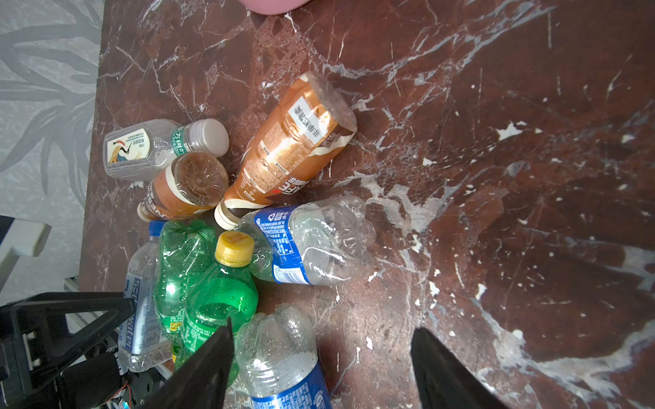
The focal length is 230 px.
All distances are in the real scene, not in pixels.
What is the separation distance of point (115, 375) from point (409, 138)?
19.73 inches

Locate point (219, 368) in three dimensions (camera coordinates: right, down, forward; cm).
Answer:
(-3.5, 5.4, 8.2)

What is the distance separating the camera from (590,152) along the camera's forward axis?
0.131 m

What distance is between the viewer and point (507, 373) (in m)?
0.145

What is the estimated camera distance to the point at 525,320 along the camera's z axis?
0.142 metres

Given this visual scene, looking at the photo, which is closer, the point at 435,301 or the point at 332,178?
the point at 435,301

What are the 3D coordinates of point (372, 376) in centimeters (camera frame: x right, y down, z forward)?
(4.3, 12.9, 18.6)

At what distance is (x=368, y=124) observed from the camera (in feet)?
0.639

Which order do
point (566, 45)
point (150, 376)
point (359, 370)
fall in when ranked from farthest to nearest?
1. point (150, 376)
2. point (359, 370)
3. point (566, 45)

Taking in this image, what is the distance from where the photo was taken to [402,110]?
18.2 centimetres

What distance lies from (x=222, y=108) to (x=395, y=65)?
208mm

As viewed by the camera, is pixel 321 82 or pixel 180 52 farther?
pixel 180 52

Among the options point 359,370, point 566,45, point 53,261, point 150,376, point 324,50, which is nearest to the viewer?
point 566,45

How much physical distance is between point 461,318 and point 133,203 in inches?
18.84

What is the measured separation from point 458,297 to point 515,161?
9.2 centimetres

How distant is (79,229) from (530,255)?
2.646ft

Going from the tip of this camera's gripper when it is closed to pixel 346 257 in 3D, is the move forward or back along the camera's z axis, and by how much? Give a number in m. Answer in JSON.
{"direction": "forward", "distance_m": 0.057}

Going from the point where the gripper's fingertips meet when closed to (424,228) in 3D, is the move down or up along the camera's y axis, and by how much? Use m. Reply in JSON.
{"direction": "up", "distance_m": 0.035}

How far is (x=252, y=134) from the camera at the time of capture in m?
0.260

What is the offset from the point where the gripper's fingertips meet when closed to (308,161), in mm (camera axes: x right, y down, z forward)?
(-7, -82, 76)

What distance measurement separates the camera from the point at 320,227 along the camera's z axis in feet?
0.506

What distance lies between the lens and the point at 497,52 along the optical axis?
0.504ft

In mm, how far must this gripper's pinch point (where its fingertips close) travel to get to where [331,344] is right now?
129

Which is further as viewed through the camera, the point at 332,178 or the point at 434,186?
the point at 332,178

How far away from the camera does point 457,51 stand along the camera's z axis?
16.5cm

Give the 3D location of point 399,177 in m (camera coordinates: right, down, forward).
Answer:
(0.063, -0.021, 0.182)

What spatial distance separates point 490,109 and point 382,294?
0.146 metres
